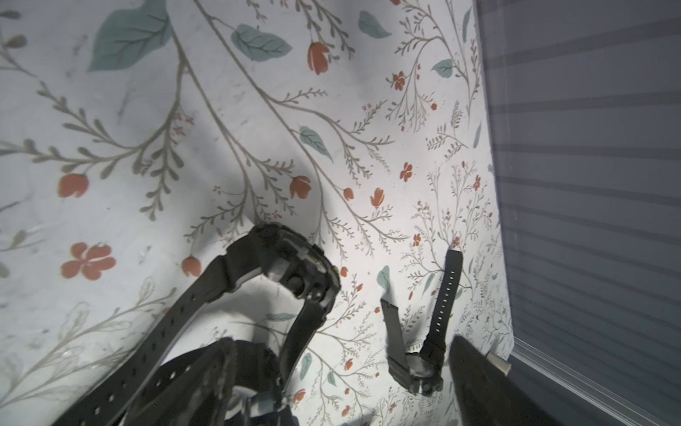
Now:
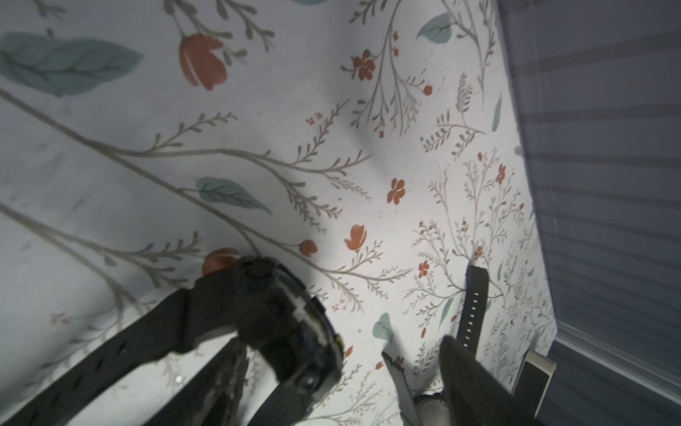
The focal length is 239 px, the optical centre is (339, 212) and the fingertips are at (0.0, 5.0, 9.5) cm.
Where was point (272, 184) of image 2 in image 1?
[337, 142]
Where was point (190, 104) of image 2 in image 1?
[307, 80]
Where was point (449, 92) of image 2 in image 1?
[447, 112]
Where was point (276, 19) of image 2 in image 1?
[357, 42]
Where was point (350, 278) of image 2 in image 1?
[369, 227]
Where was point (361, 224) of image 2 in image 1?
[382, 188]
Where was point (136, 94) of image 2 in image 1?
[284, 68]
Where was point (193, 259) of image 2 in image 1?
[287, 177]
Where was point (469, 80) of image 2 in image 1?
[460, 106]
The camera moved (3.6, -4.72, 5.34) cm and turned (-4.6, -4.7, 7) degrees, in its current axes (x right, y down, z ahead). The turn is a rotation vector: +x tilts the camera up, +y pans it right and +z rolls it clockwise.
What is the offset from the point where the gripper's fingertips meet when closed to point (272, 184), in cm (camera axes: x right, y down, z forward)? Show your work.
In image 1: (337, 142)
Lens distortion: small
Corrected for the turn = (337, 142) rotated by (4.6, 4.7, -7) degrees = (347, 120)
Parallax in x = 347 - 272 = 75 px
Pixels from centre = 347 - 339 = 8 px
Depth = (focal length · move right - pixels from centre · move ahead) / parallax = (239 · 3.6 - 8 · 5.34) / 75 = (860.4 - 42.72) / 75 = 817.68 / 75 = 10.9 cm
Right of the camera = (x - centre x) · depth / focal length = (272 - 339) · 10.9 / 239 = -3.1 cm
Down from the camera = (y - centre y) · depth / focal length = (184 - 212) · 10.9 / 239 = -1.3 cm
From the fingertips = (right, down, depth) - fingertips = (-3.1, -1.3, 10.9) - (0.0, 5.0, 9.5) = (-3.1, -6.3, 1.4) cm
Between the fingers? no
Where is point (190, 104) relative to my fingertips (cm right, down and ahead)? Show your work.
In image 1: (307, 80)
Lens distortion: small
Corrected for the turn = (307, 80) rotated by (4.6, 4.7, -7) degrees = (308, 59)
Parallax in x = 308 - 190 = 118 px
Pixels from centre = 308 - 339 = -31 px
Depth = (focal length · move right - pixels from centre · move ahead) / parallax = (239 · 3.6 - (-31) · 5.34) / 118 = (860.4 - (-165.54)) / 118 = 1025.94 / 118 = 8.7 cm
Right of the camera ≈ -5.5 cm
Down from the camera ≈ -3.7 cm
From the fingertips = (right, down, depth) - fingertips = (-5.5, -3.7, 8.7) - (0.0, 5.0, 9.5) = (-5.5, -8.7, -0.8) cm
Between the fingers? no
